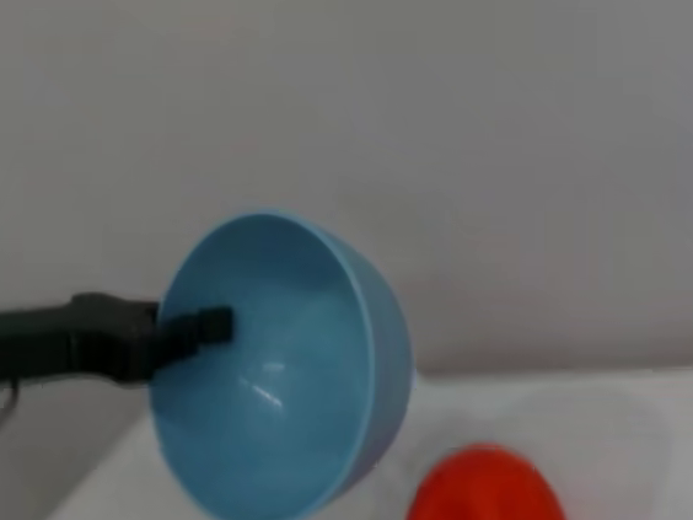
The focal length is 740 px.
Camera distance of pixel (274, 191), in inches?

Its depth is about 22.4 in.

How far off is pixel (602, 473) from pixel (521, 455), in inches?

About 2.3 in, straight-line.

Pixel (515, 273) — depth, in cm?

Roughly 50.3 cm.

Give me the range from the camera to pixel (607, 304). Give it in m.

That's 0.483 m.

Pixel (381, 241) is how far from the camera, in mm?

The camera is 549 mm from pixel (381, 241).

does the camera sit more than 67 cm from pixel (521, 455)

no

